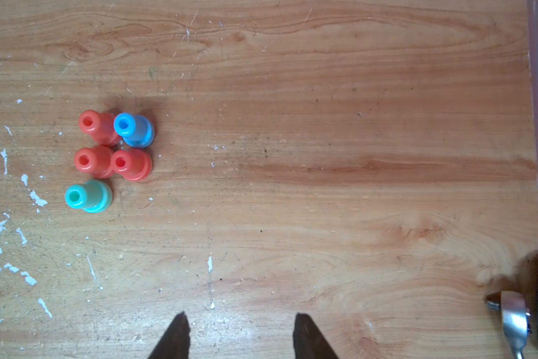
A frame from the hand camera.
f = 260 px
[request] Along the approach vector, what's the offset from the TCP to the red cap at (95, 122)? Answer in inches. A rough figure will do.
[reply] Approximately 5 in.
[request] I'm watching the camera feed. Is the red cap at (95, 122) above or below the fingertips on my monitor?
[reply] The red cap at (95, 122) appears above the fingertips in the image.
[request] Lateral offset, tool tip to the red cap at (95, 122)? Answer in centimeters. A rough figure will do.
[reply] Around 11 cm to the left.
